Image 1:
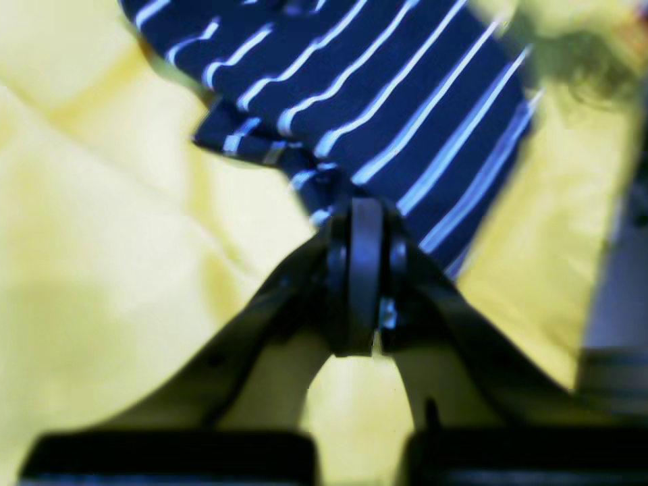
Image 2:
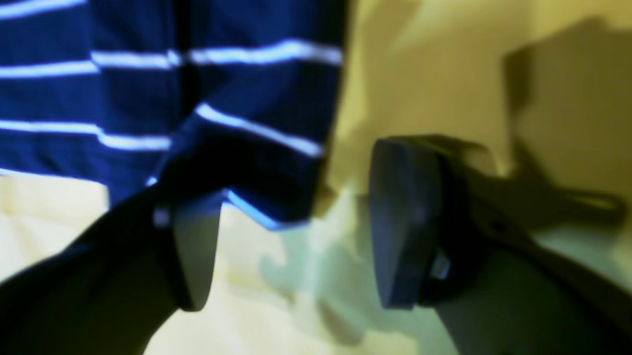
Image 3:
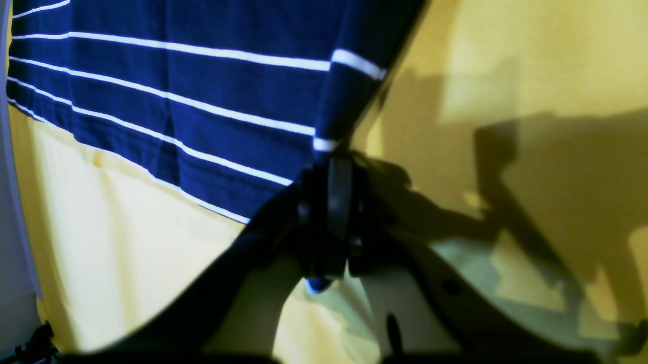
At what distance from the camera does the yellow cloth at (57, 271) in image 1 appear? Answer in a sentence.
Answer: That's 178 millimetres.
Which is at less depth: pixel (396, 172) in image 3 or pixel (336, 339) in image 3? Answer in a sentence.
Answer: Pixel (396, 172) in image 3 is the nearer one.
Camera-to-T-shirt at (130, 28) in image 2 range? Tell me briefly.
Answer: Maybe 123 millimetres.
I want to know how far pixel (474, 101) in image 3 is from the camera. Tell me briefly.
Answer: 80 millimetres or so.
